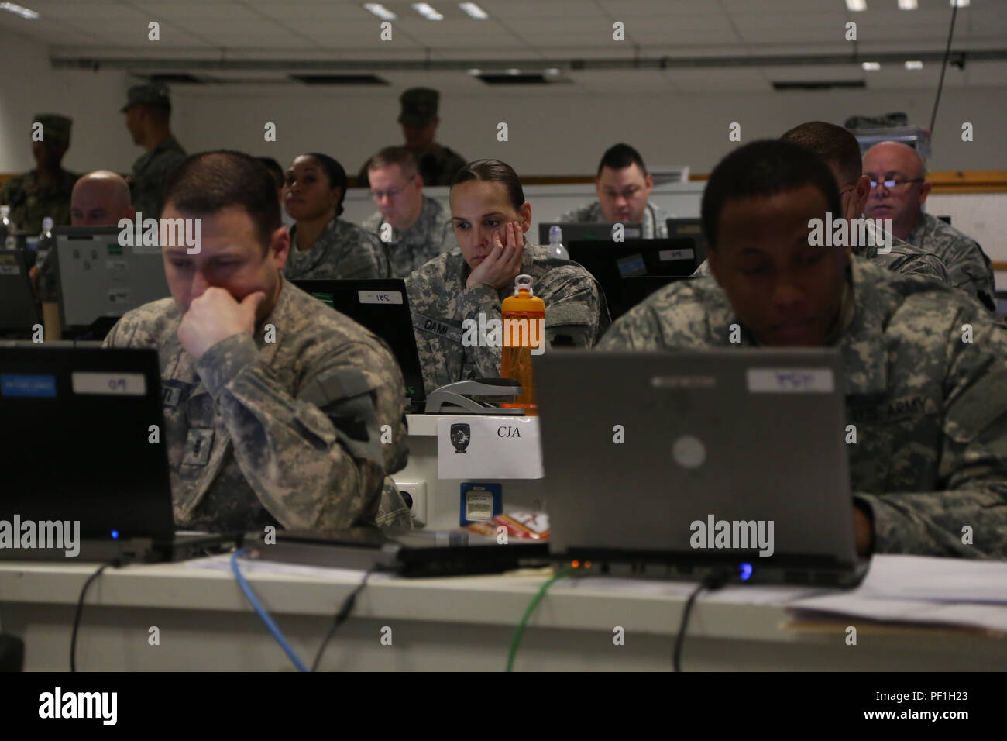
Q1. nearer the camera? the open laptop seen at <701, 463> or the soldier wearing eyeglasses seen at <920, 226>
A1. the open laptop

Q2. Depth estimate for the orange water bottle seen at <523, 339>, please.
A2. about 3.13 m

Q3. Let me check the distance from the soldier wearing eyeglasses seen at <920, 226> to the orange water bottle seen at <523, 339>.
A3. about 1.90 m

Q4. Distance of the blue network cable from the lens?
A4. about 1.91 m

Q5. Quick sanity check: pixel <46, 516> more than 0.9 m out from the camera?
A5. yes

